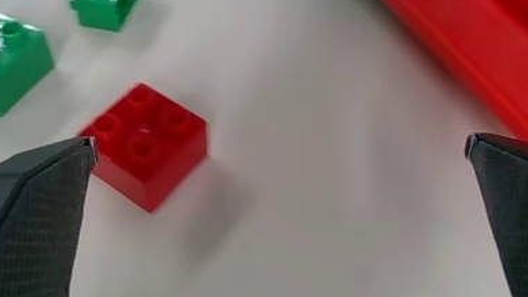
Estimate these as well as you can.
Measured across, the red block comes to 3.4 centimeters.
